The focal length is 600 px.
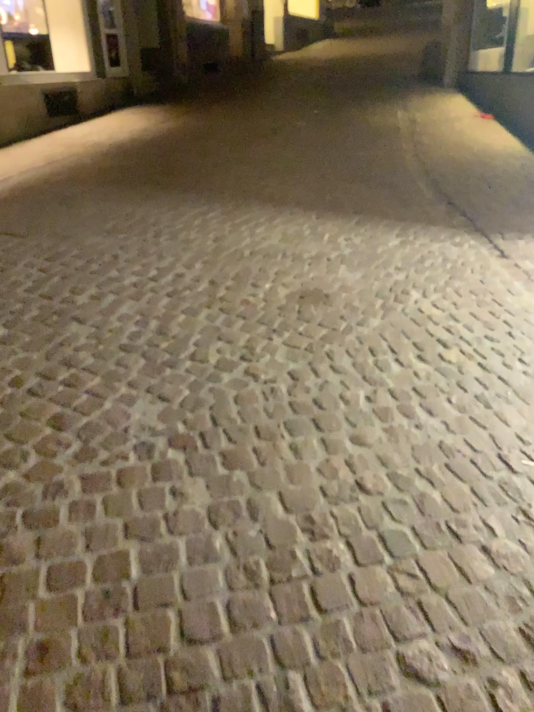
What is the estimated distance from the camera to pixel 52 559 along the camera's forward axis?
1.50 meters

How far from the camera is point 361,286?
3.08 m

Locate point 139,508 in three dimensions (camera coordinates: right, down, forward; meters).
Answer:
(-0.35, 0.45, 1.66)

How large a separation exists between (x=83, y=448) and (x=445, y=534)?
3.63ft

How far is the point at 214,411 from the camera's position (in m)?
2.07

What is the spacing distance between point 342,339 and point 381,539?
1.10 meters

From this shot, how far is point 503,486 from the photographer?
1.83 metres

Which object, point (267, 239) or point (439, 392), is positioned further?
point (267, 239)

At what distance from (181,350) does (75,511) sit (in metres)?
0.91

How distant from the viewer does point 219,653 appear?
1.32 meters

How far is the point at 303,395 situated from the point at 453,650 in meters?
1.02

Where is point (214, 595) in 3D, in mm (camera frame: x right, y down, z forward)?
(-124, 594, 1438)

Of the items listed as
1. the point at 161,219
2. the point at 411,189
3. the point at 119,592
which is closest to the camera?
the point at 119,592

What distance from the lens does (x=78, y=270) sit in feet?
10.2

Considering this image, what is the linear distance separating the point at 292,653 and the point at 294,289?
1.95 metres

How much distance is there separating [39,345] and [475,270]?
2335 mm

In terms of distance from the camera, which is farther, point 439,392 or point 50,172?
point 50,172

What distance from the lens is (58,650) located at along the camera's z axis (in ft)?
4.25

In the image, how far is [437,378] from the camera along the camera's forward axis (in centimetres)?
233

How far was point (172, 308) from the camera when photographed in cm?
275

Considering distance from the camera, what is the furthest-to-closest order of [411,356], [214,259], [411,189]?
[411,189] > [214,259] > [411,356]

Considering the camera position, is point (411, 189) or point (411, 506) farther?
point (411, 189)

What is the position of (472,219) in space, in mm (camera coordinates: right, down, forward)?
(1432, -889, 4133)
